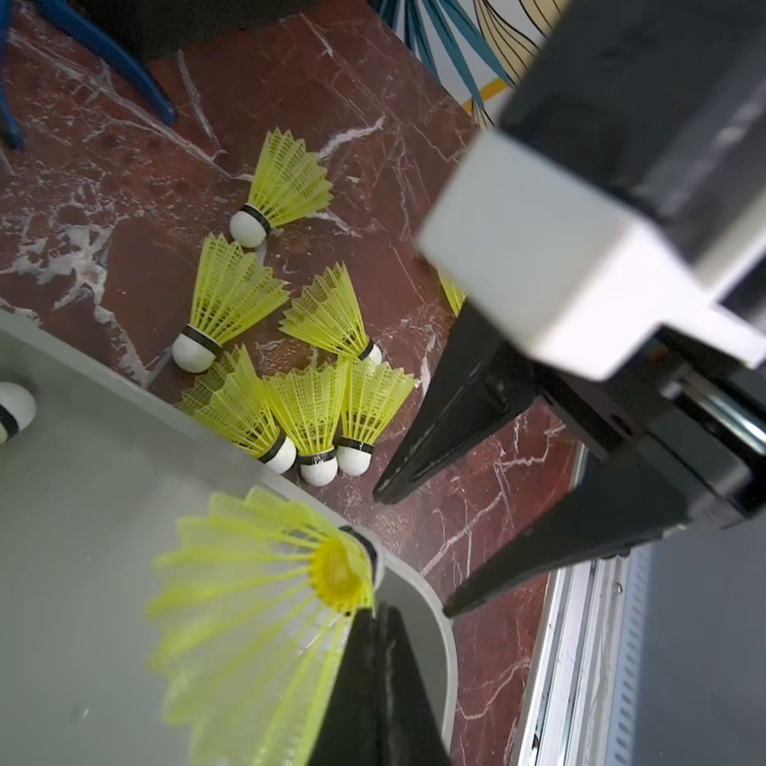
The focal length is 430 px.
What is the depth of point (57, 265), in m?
0.268
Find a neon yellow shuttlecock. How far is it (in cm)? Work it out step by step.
Position in the image: (289, 193)
Edge pixels: (252, 183), (317, 211)
Apparent span = sqrt((317 - 252)^2 + (211 - 183)^2) = 71 px
Actual span: about 5.2 cm
Distance from the camera = focal length * actual span / apparent span = 430 * 5.2 / 71 = 31.5 cm
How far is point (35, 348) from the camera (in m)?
0.198
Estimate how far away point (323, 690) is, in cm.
10.5
